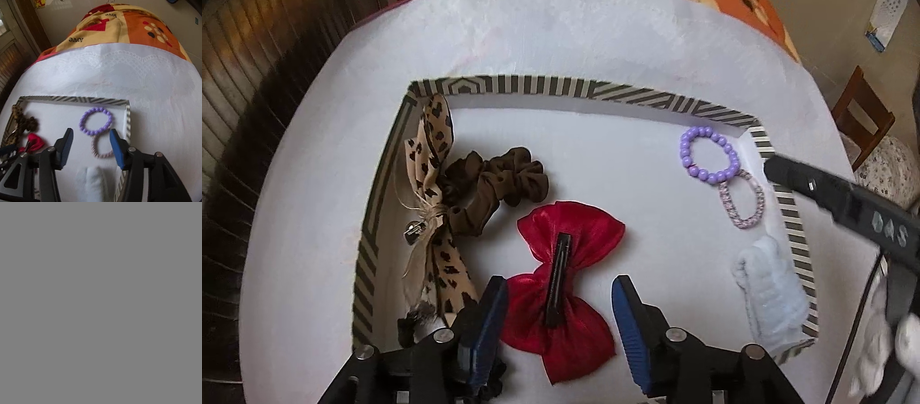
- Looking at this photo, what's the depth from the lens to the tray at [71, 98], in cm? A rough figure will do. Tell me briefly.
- 20 centimeters or so.
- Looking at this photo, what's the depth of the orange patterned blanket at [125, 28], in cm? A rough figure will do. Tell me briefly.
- 27 centimeters or so.
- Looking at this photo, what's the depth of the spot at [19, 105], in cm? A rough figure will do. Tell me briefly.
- 23 centimeters or so.
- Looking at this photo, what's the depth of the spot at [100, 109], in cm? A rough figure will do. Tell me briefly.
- 20 centimeters or so.
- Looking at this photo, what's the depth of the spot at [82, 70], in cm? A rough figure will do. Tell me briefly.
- 24 centimeters or so.
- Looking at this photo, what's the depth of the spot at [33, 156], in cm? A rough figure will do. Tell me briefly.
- 6 centimeters or so.
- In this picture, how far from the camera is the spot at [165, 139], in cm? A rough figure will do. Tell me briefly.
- 15 centimeters, roughly.
